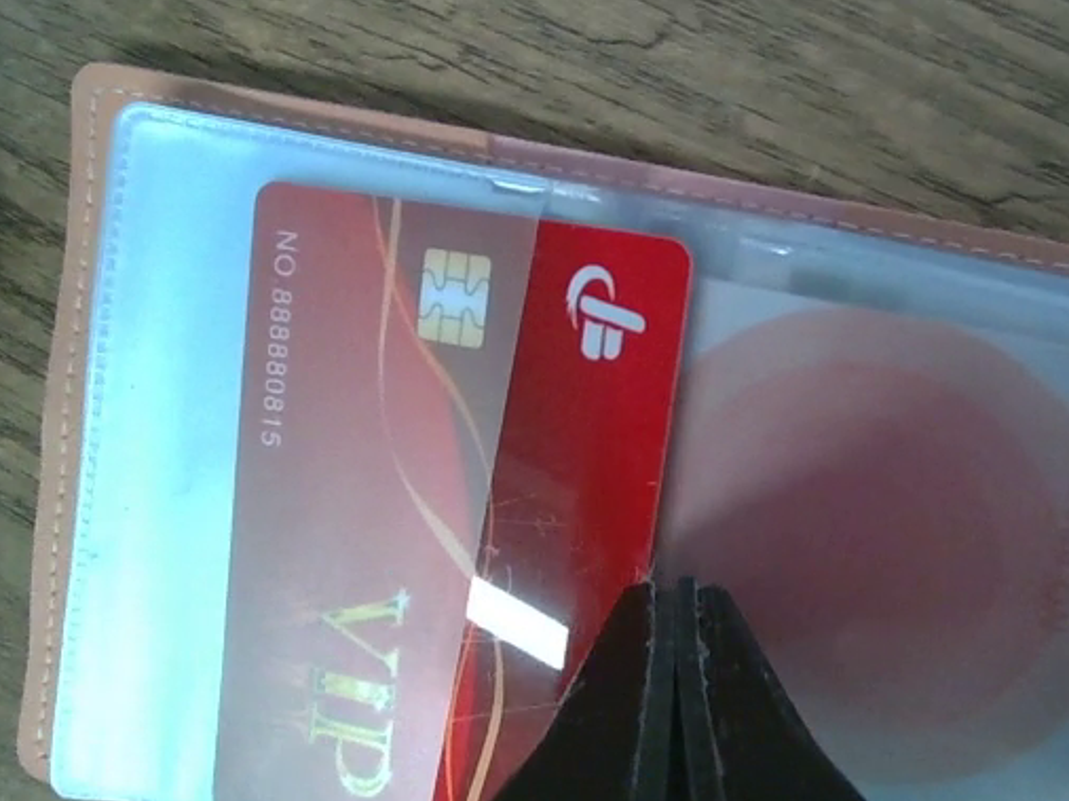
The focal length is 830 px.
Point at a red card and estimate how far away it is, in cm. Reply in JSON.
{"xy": [455, 364], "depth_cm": 9.7}
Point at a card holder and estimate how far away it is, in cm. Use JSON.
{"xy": [994, 476], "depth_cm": 9.0}
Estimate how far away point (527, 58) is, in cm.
10.3
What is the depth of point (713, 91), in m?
0.100
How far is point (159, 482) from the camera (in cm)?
10.5
